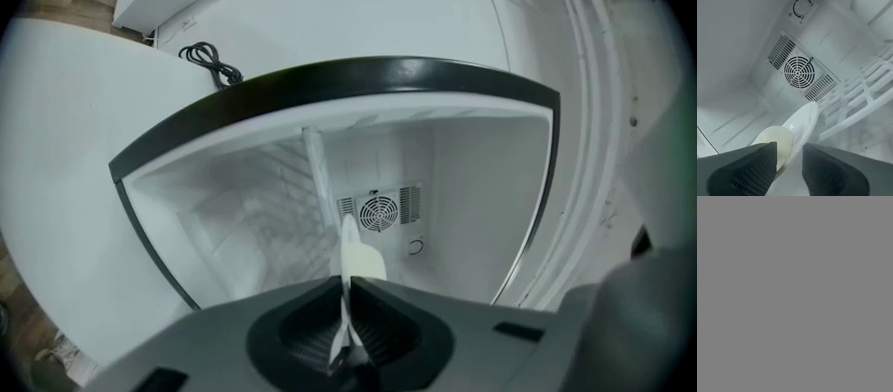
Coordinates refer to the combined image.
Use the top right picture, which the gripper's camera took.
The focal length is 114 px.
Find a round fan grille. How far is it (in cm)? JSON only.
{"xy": [798, 70], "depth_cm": 27.0}
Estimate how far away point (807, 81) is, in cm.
27.2
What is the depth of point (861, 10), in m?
0.130
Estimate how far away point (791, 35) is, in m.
0.256
